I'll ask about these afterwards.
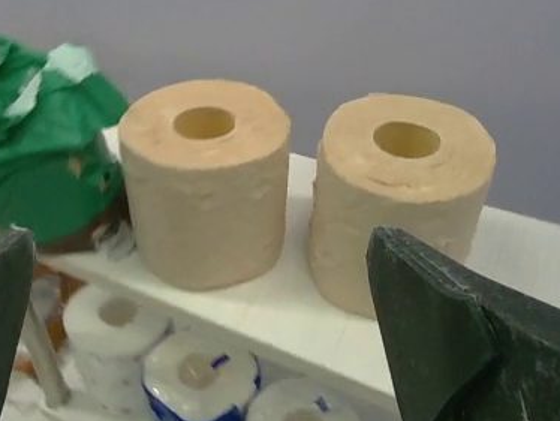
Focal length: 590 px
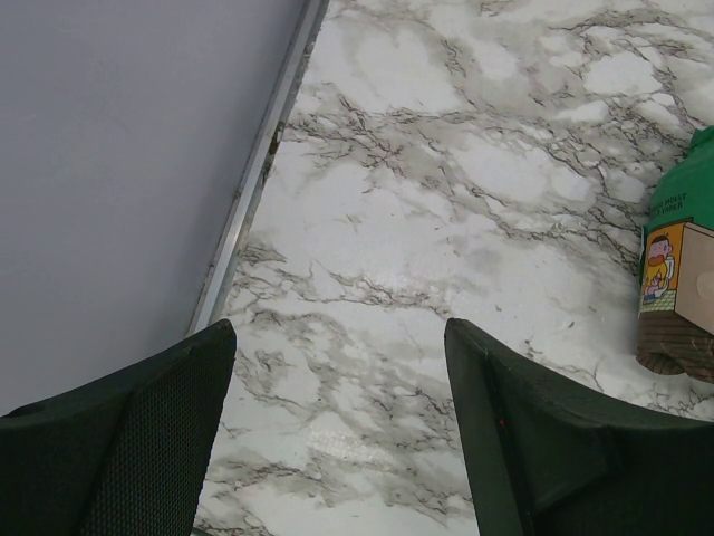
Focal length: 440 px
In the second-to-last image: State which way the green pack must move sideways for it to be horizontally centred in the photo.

right

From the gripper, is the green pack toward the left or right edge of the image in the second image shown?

right

